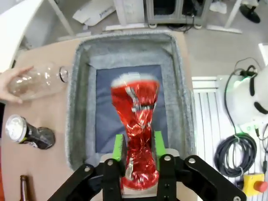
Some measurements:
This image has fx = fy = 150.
200 millimetres: is pixel x=32, y=149 farther than that from the camera? Yes.
How distant is the crushed red can @ x=136, y=126 from the black-and-blue can @ x=27, y=132? Don't use digits. Two hundred twenty-seven millimetres.
How far is pixel x=255, y=81 located from pixel x=162, y=18? Don't use digits. One thousand three hundred forty millimetres.
